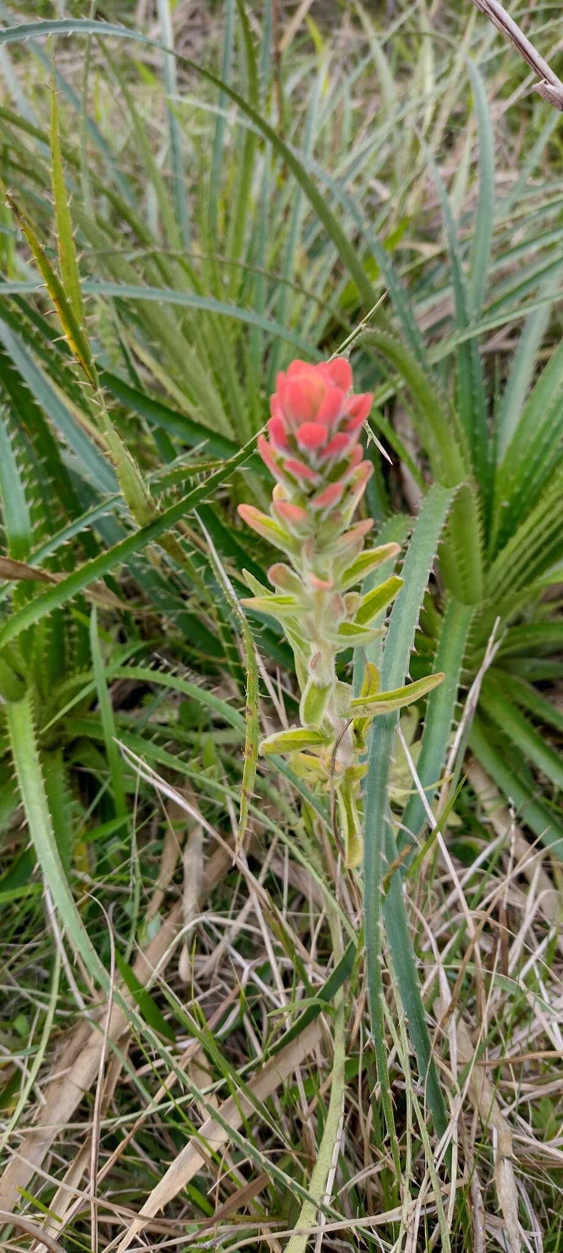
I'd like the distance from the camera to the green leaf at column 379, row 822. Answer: about 338 millimeters
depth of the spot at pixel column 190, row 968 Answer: about 450 millimeters
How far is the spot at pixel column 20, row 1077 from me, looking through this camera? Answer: about 437 millimeters
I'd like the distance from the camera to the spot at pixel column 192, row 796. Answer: about 489 millimeters
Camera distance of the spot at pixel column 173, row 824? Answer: about 483 millimeters
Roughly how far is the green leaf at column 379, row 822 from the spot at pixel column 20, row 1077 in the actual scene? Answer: about 215 millimeters
